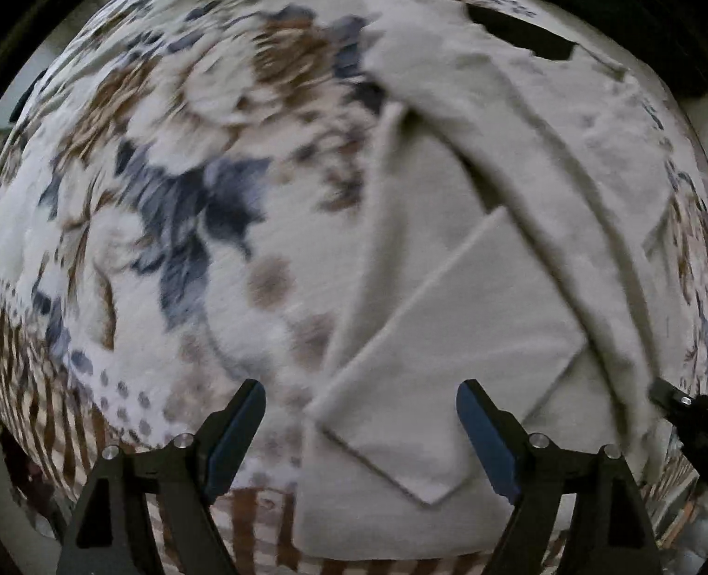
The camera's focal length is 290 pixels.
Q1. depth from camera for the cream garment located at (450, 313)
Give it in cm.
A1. About 12.8 centimetres.

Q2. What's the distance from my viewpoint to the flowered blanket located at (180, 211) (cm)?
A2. The camera is 13.6 centimetres from the flowered blanket located at (180, 211).

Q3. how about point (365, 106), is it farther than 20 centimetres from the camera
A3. No

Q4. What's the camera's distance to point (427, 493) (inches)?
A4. That's 4.5 inches.

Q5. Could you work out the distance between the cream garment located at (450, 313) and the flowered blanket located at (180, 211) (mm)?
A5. About 154 millimetres apart.

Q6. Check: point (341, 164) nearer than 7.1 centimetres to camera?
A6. No

